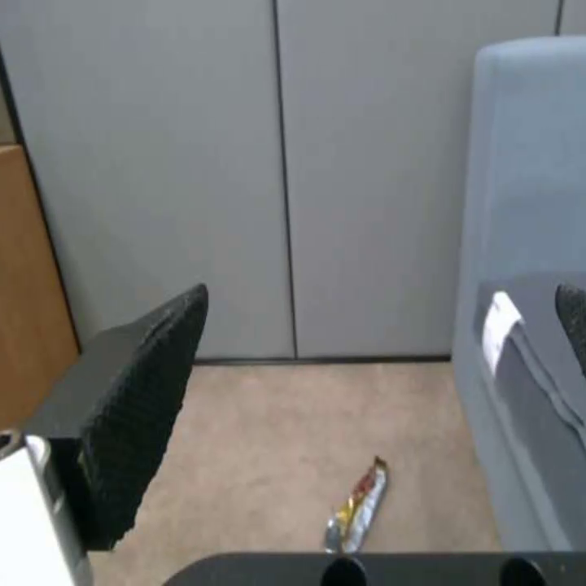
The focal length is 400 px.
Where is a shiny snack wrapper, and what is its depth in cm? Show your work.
Location: (349, 526)
Opposite edges: (346, 501), (374, 514)
Apparent span = √((374 − 346)² + (514 − 501)²) = 31 px
Physical span ≈ 5.5 cm
Distance = focal length × physical span / apparent span = 400 × 5.5 / 31 = 71.0 cm
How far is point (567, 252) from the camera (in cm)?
70.5
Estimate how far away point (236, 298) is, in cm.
99.3
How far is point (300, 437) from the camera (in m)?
0.86
